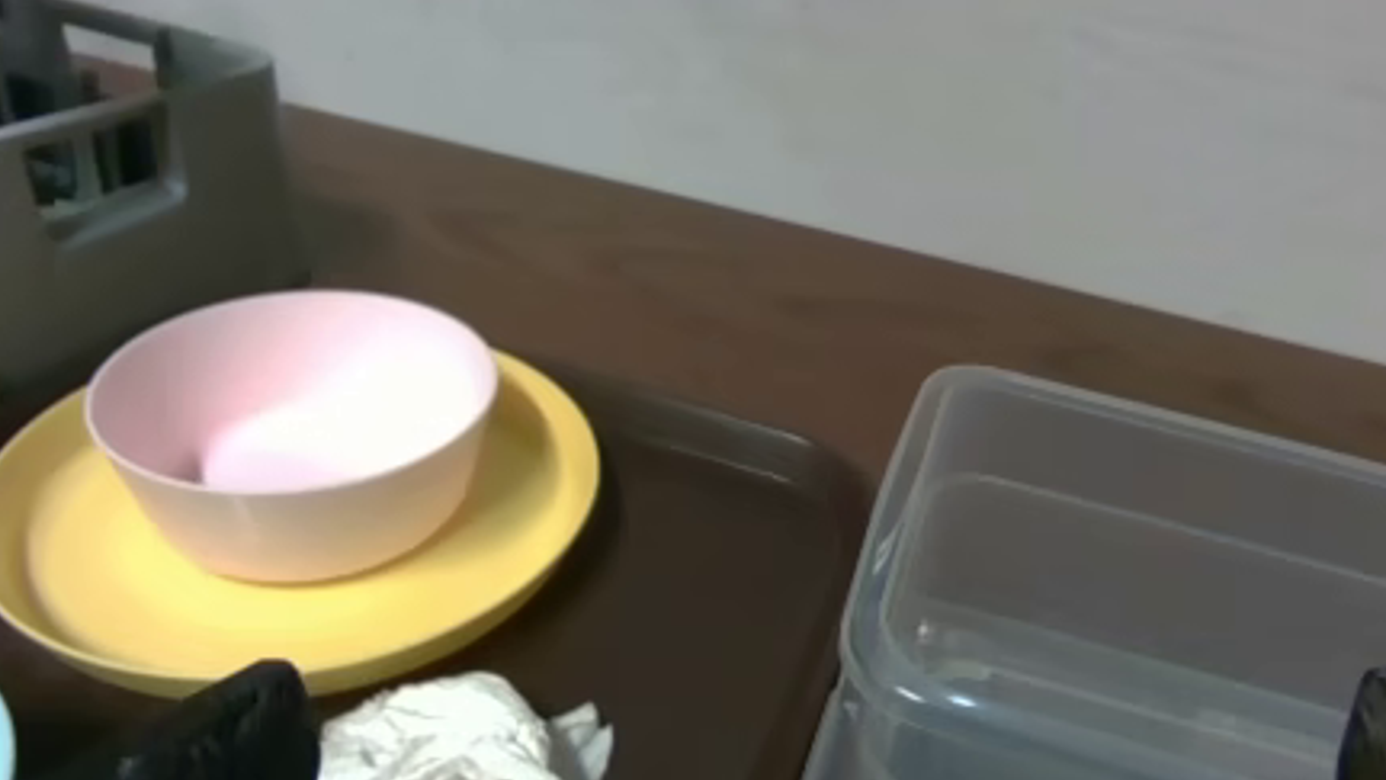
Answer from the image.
> Counting pixel columns from the left edge, does the pale cream bowl at pixel 287,412 come after the middle column?
no
> To set a sponge in the opposite half of the image from the part of the yellow plate at pixel 158,624, should the robot put it in the right or left half?
right
> Would the yellow plate at pixel 158,624 appear on the right or left if this photo were shown unmirrored?
left
